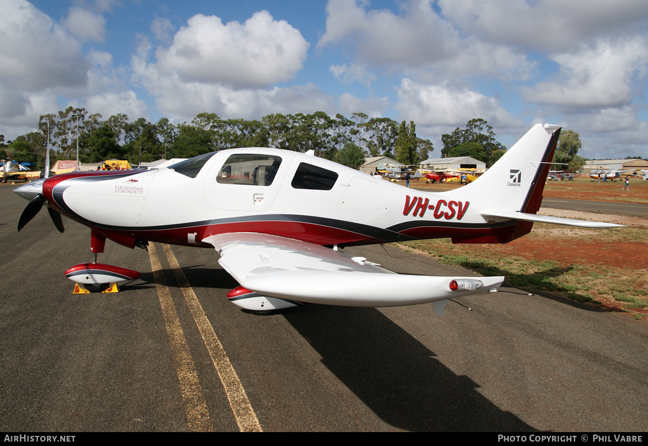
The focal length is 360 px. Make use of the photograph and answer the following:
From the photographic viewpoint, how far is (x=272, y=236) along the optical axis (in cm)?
540

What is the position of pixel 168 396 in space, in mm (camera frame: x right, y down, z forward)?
(-1348, 1498, 3115)

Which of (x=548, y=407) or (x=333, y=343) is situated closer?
(x=548, y=407)

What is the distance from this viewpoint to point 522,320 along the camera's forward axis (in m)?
5.16

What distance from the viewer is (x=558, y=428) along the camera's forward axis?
9.58ft

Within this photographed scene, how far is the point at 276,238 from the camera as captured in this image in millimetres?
5320

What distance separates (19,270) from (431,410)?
298 inches

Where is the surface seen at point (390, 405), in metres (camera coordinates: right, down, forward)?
(0.57, 1.59, 3.13)

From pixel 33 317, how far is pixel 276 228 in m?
3.31

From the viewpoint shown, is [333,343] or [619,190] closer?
[333,343]

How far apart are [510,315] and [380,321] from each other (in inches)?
78.5

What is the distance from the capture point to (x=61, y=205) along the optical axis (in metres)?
5.38

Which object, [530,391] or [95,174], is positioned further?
[95,174]

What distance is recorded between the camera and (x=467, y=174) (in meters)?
57.2

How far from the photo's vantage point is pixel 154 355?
3783 mm

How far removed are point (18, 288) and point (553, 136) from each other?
31.3ft

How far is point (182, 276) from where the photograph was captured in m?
6.71

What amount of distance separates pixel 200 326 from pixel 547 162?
6590 mm

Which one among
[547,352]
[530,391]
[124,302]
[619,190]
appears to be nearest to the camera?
[530,391]

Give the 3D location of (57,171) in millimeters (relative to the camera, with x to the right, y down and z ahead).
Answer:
(-29635, -5779, 40156)

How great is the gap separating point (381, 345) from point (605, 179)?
280ft

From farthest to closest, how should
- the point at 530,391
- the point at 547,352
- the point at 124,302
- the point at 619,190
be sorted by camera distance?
the point at 619,190 → the point at 124,302 → the point at 547,352 → the point at 530,391

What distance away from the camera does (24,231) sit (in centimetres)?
1120
